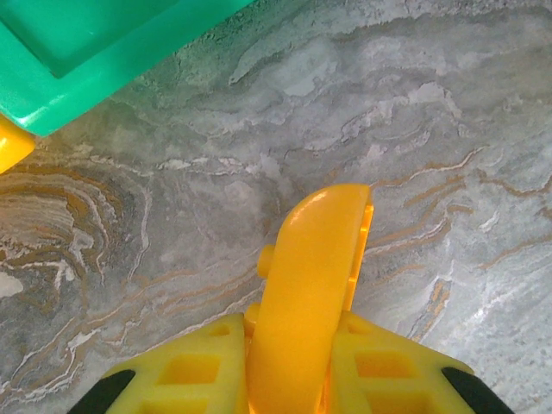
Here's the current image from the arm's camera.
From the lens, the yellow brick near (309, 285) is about 7.5 cm away.
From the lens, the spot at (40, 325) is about 11.2 cm away.
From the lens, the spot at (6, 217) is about 11.5 cm away.
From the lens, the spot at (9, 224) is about 11.5 cm away.
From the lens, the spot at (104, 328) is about 11.1 cm away.
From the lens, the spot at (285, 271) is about 7.6 cm away.
